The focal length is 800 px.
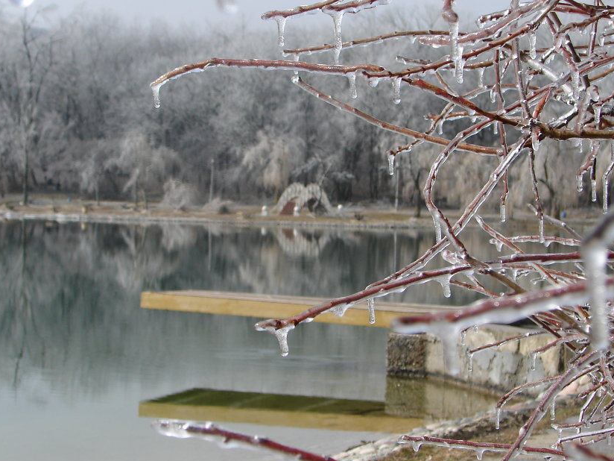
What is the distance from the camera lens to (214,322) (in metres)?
10.6

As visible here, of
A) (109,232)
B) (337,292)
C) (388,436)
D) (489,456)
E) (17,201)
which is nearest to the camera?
(489,456)

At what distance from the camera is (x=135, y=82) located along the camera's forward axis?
41070 mm

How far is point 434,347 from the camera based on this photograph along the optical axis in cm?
716

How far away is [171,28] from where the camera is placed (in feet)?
161

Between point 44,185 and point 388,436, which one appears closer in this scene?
point 388,436

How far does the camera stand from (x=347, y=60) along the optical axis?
111ft

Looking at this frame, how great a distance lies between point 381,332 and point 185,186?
24837 mm

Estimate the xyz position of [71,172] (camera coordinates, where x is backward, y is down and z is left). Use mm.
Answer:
(-37980, -2754, 11231)

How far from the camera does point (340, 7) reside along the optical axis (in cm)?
145

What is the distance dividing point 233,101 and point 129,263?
2342cm

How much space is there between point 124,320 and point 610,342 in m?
9.92

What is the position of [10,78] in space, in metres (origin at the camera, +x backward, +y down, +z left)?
(-37.56, -7.21, 14.09)

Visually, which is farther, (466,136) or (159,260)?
(159,260)

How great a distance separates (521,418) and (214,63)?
425 cm

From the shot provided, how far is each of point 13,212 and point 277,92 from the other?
14.6m

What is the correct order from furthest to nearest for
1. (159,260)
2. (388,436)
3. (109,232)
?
(109,232) > (159,260) > (388,436)

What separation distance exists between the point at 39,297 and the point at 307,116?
85.6 ft

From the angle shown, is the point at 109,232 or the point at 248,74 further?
the point at 248,74

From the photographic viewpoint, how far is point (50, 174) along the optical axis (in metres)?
37.8

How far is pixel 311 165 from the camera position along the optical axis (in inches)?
1379

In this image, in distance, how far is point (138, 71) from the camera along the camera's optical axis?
42.0 meters

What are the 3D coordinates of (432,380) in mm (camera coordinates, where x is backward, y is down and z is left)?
(-7240, 1324, -1112)
